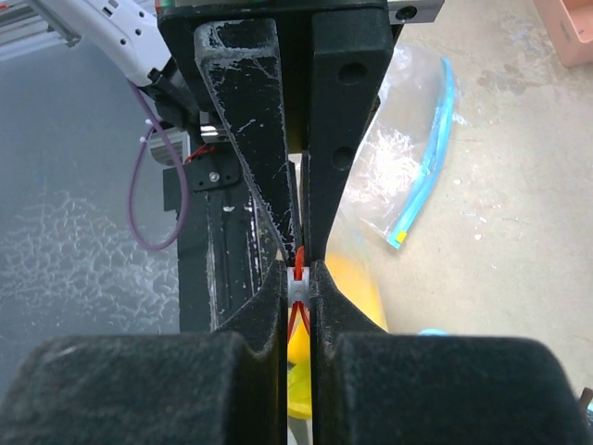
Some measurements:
<question>distance from camera to the spot at (420, 239)? No need to be exact.</question>
<answer>Approximately 43cm.</answer>
<question>distance from camera to the spot at (264, 334)? No need to be exact.</question>
<answer>Approximately 7cm.</answer>
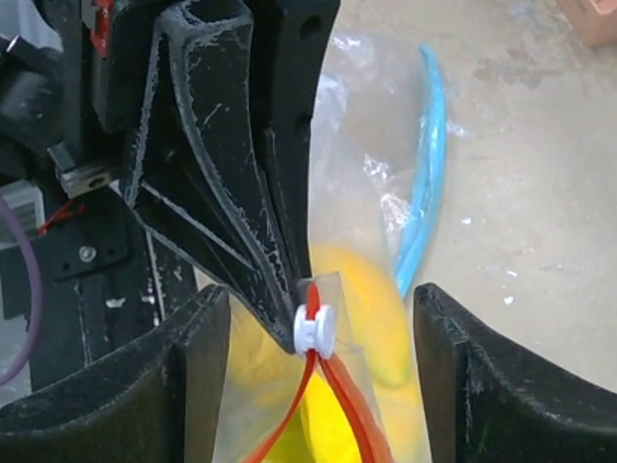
<question>distance from camera to the spot at (592, 349)? No need to be exact.</question>
<answer>Approximately 42cm.</answer>
<question>distance from camera to the spot at (165, 417)? No need to be exact.</question>
<answer>Approximately 9cm.</answer>
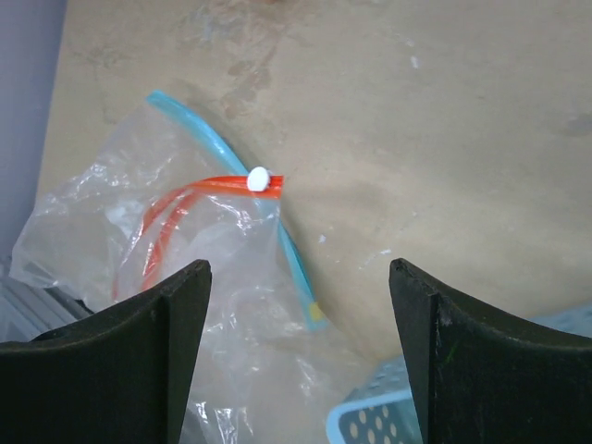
<question>distance from camera to the spot at (404, 386)? No need to be exact.</question>
<answer>Approximately 21cm.</answer>
<question>distance from camera to the spot at (479, 358)? No need to be exact.</question>
<answer>Approximately 7cm.</answer>
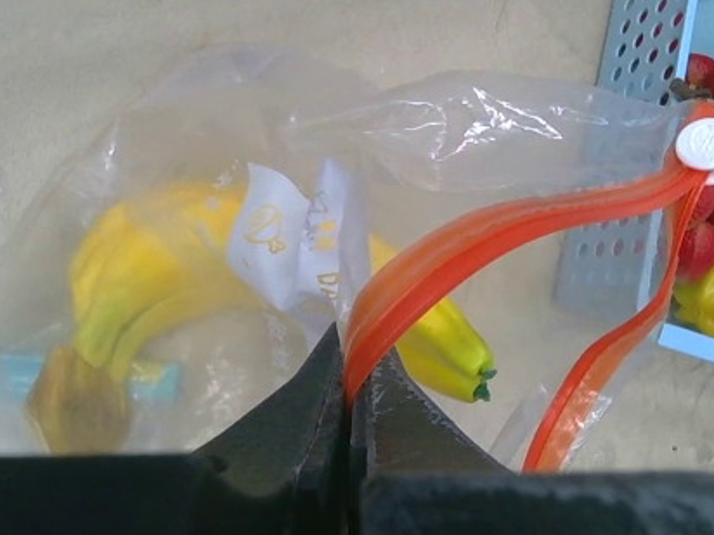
<question>distance from camera to the spot at (328, 28)? No need to be exact.</question>
<answer>Approximately 34cm.</answer>
<question>distance from camera to the spot at (635, 444)? No need to be exact.</question>
<answer>Approximately 39cm.</answer>
